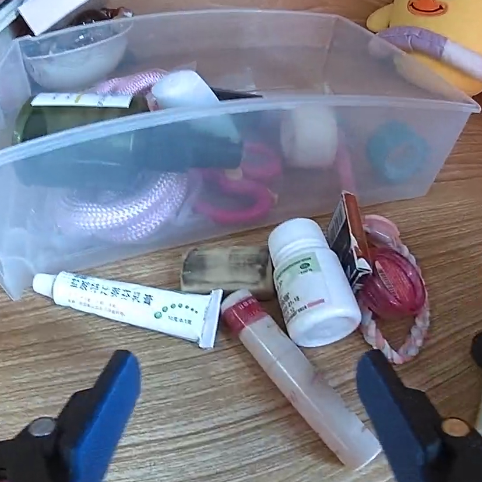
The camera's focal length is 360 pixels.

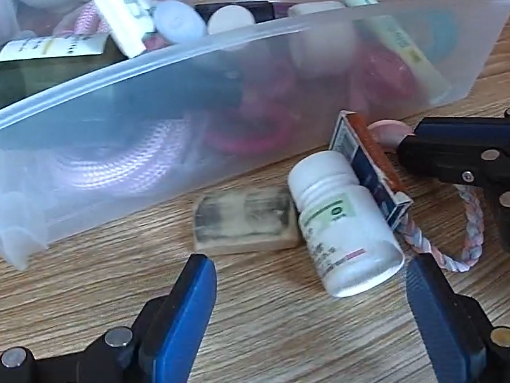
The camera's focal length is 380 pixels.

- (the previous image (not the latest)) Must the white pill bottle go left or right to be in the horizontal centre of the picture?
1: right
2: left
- 2
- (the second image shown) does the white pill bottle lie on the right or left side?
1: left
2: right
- 2
